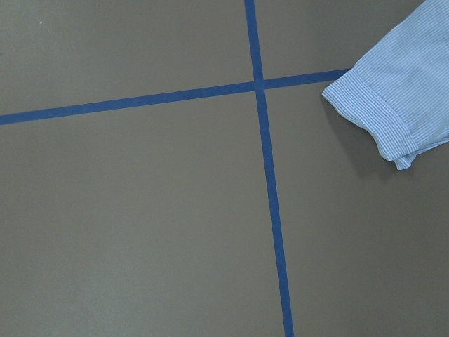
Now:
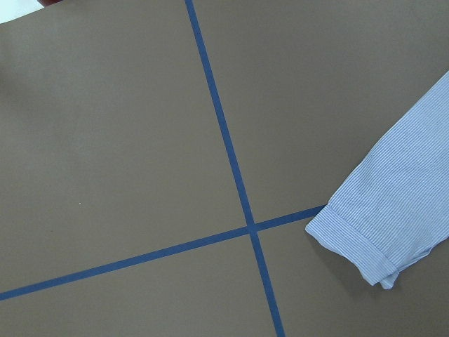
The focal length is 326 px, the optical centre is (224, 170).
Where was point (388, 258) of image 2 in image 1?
[412, 134]
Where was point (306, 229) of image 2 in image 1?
[323, 92]
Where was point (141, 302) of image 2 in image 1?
[113, 156]
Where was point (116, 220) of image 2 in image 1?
[90, 52]
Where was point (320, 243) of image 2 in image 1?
[337, 110]
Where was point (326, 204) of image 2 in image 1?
[352, 67]
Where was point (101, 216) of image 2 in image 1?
[70, 45]
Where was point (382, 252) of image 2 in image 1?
[407, 126]
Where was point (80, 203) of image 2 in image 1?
[43, 24]
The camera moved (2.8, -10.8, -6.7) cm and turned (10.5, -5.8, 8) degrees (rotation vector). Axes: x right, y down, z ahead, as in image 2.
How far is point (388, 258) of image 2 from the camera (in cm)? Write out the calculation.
In image 1: (412, 134)
Lens distortion: small
Without the rotation = (412, 134) rotated by (-10.5, 5.8, -8) degrees = (453, 164)
Shift in y = 164 - 258 = -94 px
Pixels from centre = 164 - 170 = -6 px
Depth = (focal length · move down - pixels from centre · move ahead) / shift = (326 · (-10.8) - (-6) · (-6.7)) / (-94) = (-3520.8 - 40.2) / (-94) = -3561 / (-94) = 37.9 cm
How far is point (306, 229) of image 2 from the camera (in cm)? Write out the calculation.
In image 1: (323, 92)
Lens distortion: small
Without the rotation = (323, 92) rotated by (-10.5, 5.8, -8) degrees = (349, 136)
Shift in y = 136 - 229 = -93 px
Pixels from centre = 136 - 170 = -34 px
Depth = (focal length · move down - pixels from centre · move ahead) / shift = (326 · (-10.8) - (-34) · (-6.7)) / (-93) = (-3520.8 - 227.8) / (-93) = -3748.6 / (-93) = 40.3 cm
